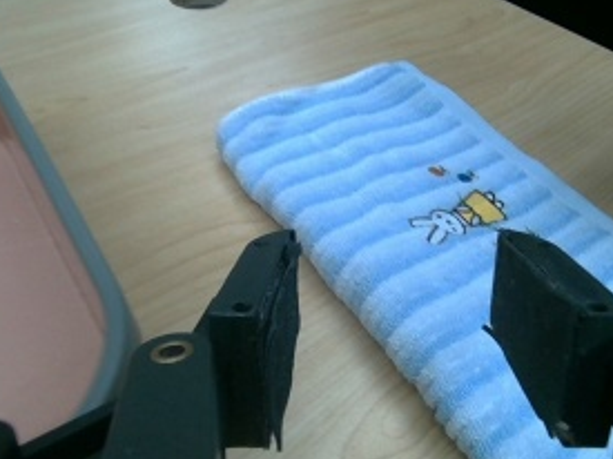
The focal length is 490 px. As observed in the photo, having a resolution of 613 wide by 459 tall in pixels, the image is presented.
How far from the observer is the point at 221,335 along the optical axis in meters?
0.072

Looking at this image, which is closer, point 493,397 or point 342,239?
point 493,397

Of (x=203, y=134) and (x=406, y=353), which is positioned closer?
(x=406, y=353)

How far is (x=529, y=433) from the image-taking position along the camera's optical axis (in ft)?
0.534

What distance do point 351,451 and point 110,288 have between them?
0.362ft

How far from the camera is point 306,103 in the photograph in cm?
29.3

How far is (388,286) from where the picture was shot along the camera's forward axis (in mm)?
200

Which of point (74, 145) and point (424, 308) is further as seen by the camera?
point (74, 145)

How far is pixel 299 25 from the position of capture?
1.328 feet

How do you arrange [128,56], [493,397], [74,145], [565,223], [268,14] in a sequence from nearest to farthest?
[493,397] < [565,223] < [74,145] < [128,56] < [268,14]

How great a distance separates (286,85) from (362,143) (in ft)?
0.320

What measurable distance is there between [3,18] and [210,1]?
0.160 m

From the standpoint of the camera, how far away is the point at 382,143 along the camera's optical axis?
0.899ft

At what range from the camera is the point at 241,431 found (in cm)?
7.6

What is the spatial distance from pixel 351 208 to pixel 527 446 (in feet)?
0.412

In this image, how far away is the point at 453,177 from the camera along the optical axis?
0.860 ft

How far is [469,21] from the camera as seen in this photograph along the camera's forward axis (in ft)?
1.387

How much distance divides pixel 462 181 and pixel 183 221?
150 mm

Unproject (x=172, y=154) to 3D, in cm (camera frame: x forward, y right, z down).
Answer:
(29.0, -7.7, -4.3)

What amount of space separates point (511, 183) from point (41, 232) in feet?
0.792

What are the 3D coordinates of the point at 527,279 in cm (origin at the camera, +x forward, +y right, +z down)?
(8.4, 4.0, 0.9)

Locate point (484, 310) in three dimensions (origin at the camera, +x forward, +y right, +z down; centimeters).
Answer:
(19.8, 7.5, 3.4)

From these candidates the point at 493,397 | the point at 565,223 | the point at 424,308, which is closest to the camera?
the point at 493,397
